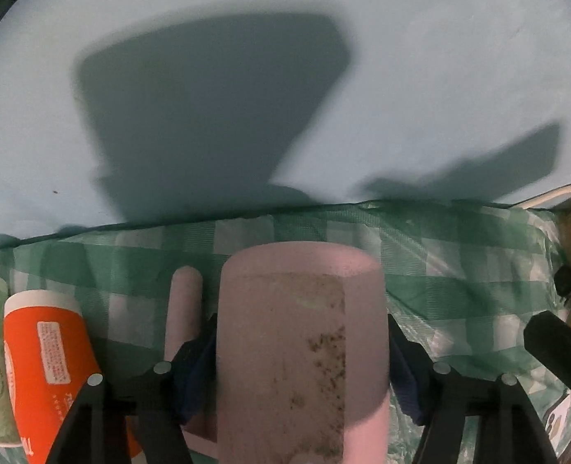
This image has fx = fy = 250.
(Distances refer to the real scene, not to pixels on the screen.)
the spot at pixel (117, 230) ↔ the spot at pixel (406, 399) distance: 20.0 cm
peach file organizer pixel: not in this picture
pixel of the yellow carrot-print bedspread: can't see any yellow carrot-print bedspread
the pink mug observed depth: 7.0 cm
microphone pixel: not visible
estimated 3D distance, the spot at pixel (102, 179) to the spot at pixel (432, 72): 16.4 cm
